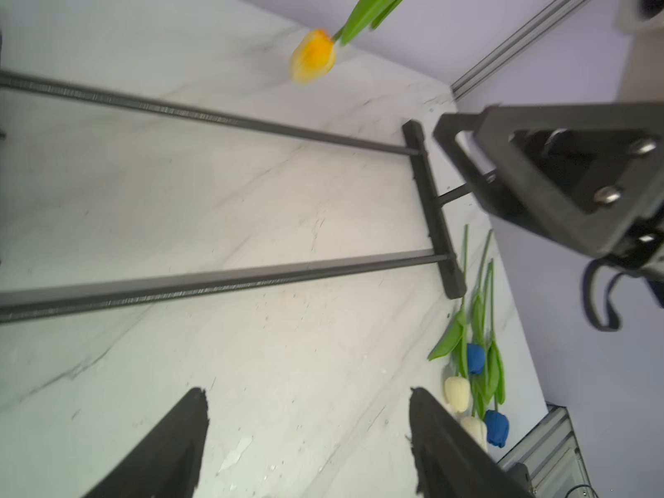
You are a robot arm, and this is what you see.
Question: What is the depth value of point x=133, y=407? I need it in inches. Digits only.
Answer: 8.9

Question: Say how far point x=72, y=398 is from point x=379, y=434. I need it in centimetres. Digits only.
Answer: 32.4

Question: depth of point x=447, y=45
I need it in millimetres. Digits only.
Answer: 614

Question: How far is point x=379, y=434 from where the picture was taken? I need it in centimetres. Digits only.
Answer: 36.0

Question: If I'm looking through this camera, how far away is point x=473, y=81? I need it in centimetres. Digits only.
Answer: 71.4

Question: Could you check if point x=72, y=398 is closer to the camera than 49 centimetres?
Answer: yes

